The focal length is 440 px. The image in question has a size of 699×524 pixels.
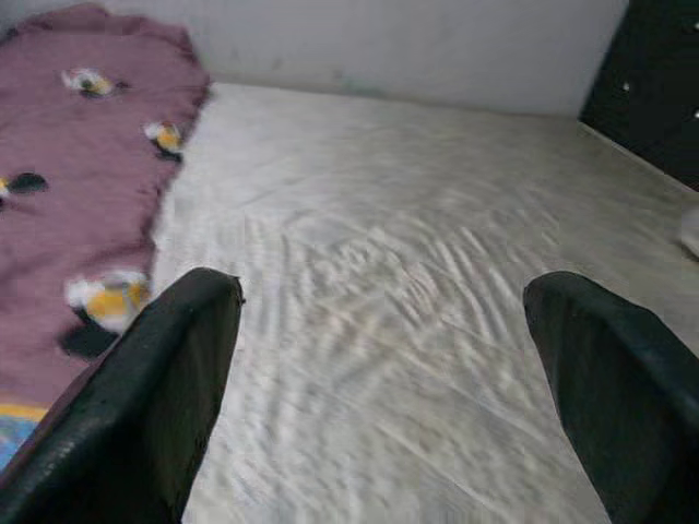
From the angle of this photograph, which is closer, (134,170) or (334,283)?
(334,283)

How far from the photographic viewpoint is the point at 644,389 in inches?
2.54

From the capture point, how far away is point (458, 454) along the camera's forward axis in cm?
41.0

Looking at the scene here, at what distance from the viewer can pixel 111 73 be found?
0.99m

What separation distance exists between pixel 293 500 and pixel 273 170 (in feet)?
1.98

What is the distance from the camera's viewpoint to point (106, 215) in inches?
23.49

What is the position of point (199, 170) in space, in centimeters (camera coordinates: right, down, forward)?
(-26.7, -15.5, 79.0)

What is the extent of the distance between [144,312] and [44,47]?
1203 millimetres

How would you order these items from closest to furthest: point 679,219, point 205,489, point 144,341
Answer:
point 144,341, point 205,489, point 679,219

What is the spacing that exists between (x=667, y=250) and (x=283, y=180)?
71.1cm

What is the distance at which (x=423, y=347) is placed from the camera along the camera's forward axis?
516 mm

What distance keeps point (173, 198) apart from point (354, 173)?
34.4 centimetres

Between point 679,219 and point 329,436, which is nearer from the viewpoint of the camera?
point 329,436

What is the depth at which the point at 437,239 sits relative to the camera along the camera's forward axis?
2.355 ft

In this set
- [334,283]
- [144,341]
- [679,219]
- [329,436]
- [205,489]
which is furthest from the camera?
[679,219]

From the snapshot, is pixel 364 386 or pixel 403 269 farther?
pixel 403 269

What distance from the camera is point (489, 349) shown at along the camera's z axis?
0.53 metres

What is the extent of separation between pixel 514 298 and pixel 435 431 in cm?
26.6

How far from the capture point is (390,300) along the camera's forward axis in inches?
22.68

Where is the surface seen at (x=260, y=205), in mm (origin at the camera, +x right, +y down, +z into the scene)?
(-145, -85, 723)

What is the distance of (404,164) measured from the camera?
0.95m

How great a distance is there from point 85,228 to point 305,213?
309 millimetres

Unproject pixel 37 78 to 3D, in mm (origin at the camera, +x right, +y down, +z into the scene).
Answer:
(-633, -366, 904)
